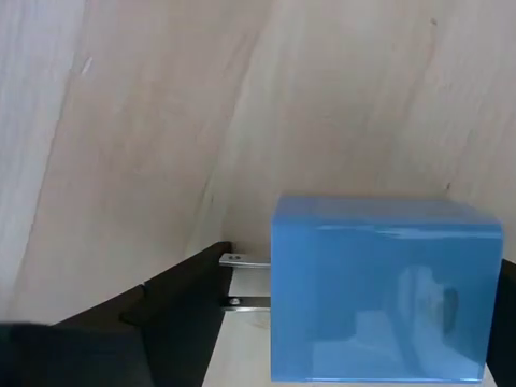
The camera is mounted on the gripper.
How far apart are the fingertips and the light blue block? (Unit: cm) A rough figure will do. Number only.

4

